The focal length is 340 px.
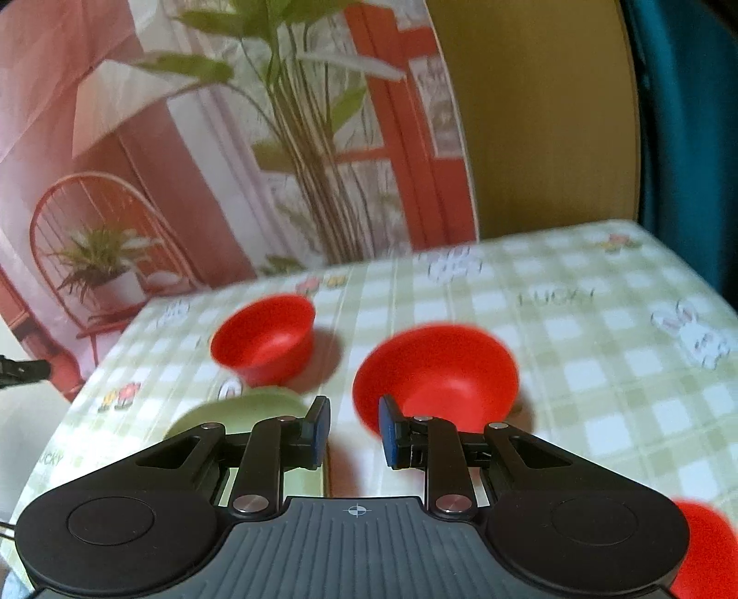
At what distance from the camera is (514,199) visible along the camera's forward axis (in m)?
0.495

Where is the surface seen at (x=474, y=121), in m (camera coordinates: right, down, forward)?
(0.182, -0.295, 0.429)

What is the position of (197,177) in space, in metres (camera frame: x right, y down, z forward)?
(-0.254, -0.236, 0.494)

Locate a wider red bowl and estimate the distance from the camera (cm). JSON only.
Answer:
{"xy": [438, 377], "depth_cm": 28.6}

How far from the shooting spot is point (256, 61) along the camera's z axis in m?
0.371

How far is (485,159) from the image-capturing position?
0.462 metres

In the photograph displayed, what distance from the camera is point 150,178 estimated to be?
486 millimetres

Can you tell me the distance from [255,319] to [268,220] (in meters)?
0.230

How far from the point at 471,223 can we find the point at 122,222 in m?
0.631

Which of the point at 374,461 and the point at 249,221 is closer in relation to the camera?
the point at 374,461

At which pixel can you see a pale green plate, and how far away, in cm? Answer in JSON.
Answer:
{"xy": [240, 409], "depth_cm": 26.8}

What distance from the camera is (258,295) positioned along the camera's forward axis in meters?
0.530

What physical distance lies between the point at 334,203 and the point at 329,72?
20.8 cm

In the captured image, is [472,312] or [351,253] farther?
[351,253]

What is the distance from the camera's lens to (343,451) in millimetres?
270

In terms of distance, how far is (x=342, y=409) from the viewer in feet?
1.006

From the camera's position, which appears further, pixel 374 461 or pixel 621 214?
pixel 621 214

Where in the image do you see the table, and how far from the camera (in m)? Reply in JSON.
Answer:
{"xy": [599, 368], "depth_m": 0.247}

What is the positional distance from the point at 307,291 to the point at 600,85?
56.4 cm

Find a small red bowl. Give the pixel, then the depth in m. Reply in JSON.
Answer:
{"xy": [265, 338], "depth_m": 0.396}

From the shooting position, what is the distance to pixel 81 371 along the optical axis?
0.802 metres
